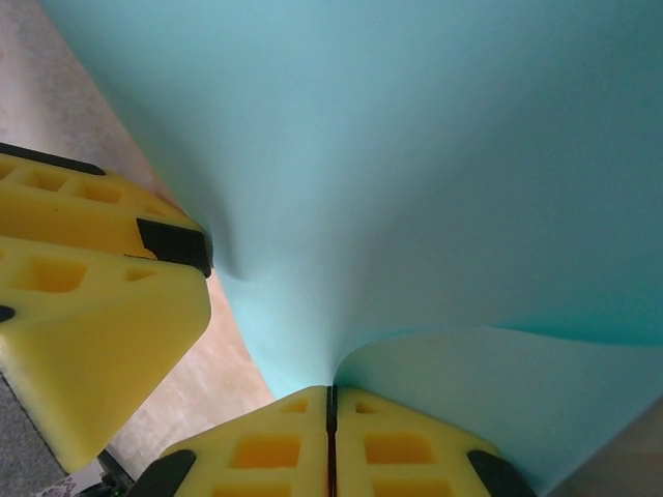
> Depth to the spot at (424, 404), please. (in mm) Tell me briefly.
75 millimeters or so.
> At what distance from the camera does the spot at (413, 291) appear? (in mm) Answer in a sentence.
I'd say 66 millimeters.
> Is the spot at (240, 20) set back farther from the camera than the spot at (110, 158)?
No.
